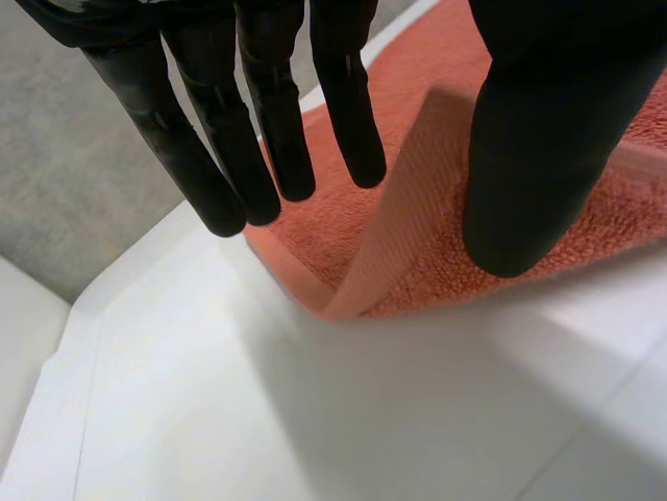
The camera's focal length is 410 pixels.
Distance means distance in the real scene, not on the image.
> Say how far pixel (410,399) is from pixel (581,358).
50 mm.
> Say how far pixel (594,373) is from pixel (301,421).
95 mm.
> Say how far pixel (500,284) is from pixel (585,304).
26 mm.
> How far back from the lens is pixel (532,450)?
99 mm.
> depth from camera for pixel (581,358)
109 mm.
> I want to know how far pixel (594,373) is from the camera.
104 mm.
